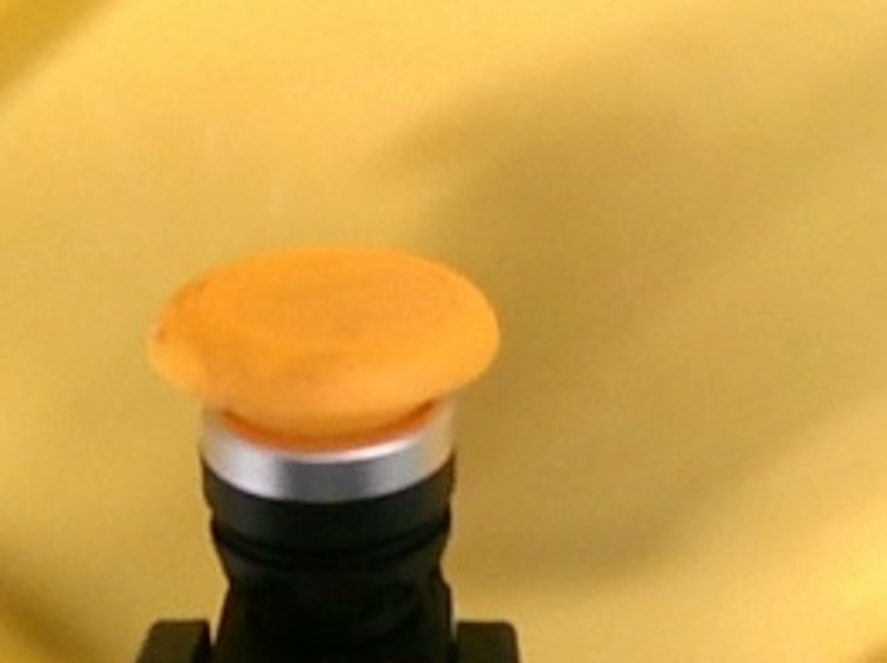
A gripper closing on the orange-yellow capped button at x=319, y=421 needs an opening of about 3.8 cm.
